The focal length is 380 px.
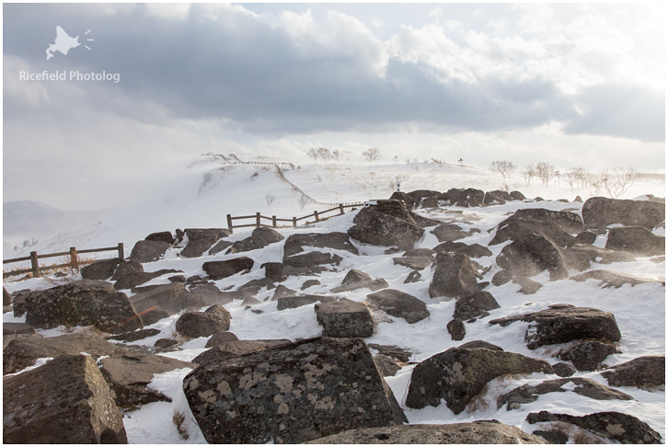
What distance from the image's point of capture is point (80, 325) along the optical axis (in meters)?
7.89

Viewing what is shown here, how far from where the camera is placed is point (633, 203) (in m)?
13.6

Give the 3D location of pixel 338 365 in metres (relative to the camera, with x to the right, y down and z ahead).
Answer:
(0.04, 1.25, 3.34)

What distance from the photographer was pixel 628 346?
4.99m

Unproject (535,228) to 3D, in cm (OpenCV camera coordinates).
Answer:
(622, 16, 1175)

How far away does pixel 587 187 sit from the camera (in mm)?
55750

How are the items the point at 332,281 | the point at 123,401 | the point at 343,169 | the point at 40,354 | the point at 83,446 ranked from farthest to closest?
the point at 343,169 > the point at 332,281 > the point at 40,354 > the point at 123,401 > the point at 83,446

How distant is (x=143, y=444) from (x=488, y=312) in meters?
6.06

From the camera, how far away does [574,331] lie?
197 inches

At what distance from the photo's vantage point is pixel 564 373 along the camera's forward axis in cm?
440

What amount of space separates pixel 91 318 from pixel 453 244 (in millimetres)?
10638

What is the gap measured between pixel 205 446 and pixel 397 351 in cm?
404

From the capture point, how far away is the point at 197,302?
10.3 meters

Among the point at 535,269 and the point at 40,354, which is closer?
the point at 40,354

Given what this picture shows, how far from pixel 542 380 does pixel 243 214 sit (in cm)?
3874

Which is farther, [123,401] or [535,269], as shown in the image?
[535,269]

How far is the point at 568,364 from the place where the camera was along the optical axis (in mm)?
4598

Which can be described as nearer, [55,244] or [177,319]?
[177,319]

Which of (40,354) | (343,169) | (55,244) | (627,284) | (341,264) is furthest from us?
(343,169)

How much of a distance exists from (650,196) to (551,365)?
54.8 feet

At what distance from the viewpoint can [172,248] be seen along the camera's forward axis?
60.0 ft

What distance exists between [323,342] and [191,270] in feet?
37.4

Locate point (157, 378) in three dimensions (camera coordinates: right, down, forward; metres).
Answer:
(-2.05, 1.81, 4.45)
